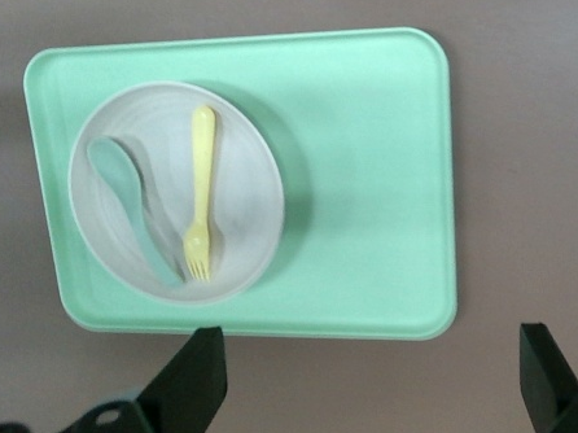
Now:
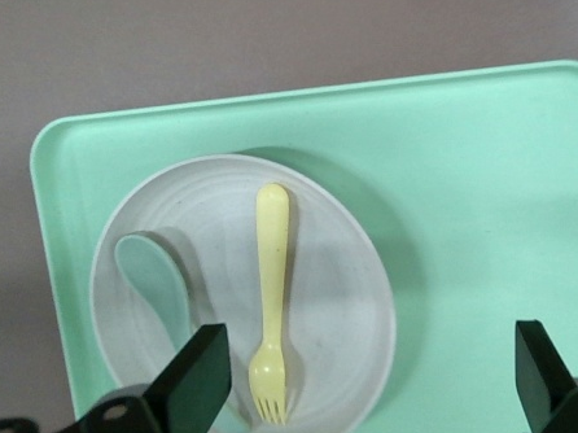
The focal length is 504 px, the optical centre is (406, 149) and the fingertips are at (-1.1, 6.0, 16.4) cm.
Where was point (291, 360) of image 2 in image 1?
[214, 234]
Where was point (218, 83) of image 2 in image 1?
[166, 29]
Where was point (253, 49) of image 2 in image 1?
[192, 6]
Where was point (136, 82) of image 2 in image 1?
[105, 25]
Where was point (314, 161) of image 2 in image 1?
[235, 91]
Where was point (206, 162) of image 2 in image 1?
[156, 88]
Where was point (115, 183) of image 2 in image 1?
[88, 100]
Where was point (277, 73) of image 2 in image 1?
[210, 24]
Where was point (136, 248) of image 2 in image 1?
[103, 149]
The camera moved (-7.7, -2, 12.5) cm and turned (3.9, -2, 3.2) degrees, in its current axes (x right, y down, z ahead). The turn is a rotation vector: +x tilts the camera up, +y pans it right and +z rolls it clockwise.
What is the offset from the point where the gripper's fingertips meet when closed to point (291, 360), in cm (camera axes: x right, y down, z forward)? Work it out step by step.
In image 1: (214, 234)
Lens distortion: small
Corrected for the turn = (214, 234) rotated by (-3.9, 2, -3.2) degrees = (237, 279)
Shift in y = 279 - 360 = -81 px
Pixels from centre = 279 - 149 = 130 px
Depth = (focal length * move down - pixels from centre * move ahead) / shift = (504 * (-2) - 130 * 12.5) / (-81) = (-1008 - 1625) / (-81) = -2633 / (-81) = 32.5 cm
Right of the camera = (x - centre x) * depth / focal length = (291 - 406) * 32.5 / 504 = -7.4 cm
Down from the camera = (y - centre y) * depth / focal length = (360 - 149) * 32.5 / 504 = 13.6 cm
From the fingertips = (right, down, depth) - fingertips = (-7.4, 13.6, 32.5) - (-1.1, 6.0, 16.4) = (-6.3, 7.6, 16.1) cm
Between the fingers? no
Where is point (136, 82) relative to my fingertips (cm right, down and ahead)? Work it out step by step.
In image 1: (105, 25)
Lens distortion: small
Corrected for the turn = (105, 25) rotated by (-3.9, 2, -3.2) degrees = (127, 79)
Shift in x = 127 - 136 = -9 px, too small to triangulate
Estimated depth: about 32.6 cm
Right of the camera: about -17.6 cm
Down from the camera: about -4.4 cm
From the fingertips = (right, down, depth) - fingertips = (-17.6, -4.4, 32.6) - (-1.1, 6.0, 16.4) = (-16.5, -10.4, 16.2) cm
Between the fingers? no
